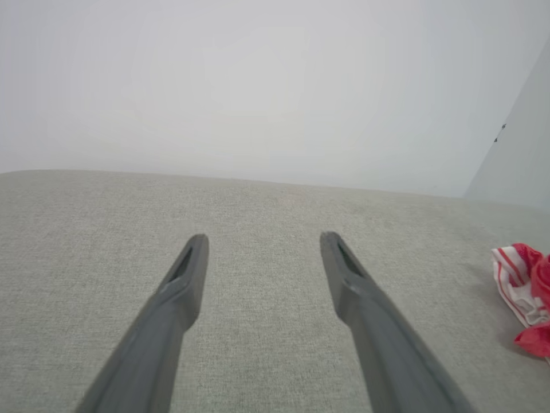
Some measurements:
> If you stretched a string from the point at [308, 191] straight to the point at [19, 132], how long would it be?
Roughly 0.547 meters in a straight line.
> The point at [474, 53] to the point at [466, 256], how far?
roughly 0.476 meters
> Need to know if the point at [94, 303] is further from the camera than the point at [296, 47]. Return a boolean.
False
